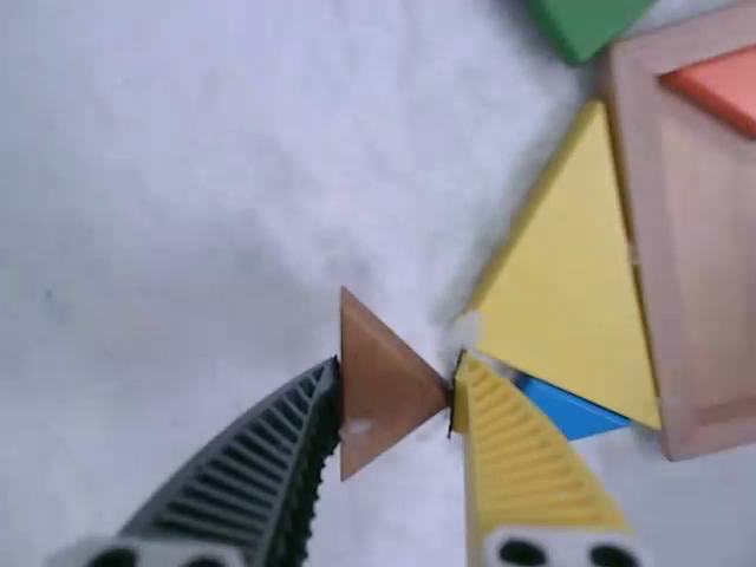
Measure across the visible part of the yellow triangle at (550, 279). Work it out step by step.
Real size ≈ 4.1 cm
Edge pixels: (476, 293), (632, 264)
Size in pixels = √((632 - 476)² + (293 - 264)²) = 159 px
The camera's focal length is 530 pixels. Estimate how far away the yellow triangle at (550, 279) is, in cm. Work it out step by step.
Distance from the camera = focal length · real size / size in pixels = 530 · 4.1 / 159 = 13.7 cm
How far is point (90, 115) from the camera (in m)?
0.137
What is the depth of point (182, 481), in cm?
8.8
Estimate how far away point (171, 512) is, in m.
0.081
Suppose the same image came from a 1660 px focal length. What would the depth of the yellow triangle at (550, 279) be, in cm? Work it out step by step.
Distance from the camera = focal length · real size / size in pixels = 1660 · 4.1 / 159 = 42.8 cm
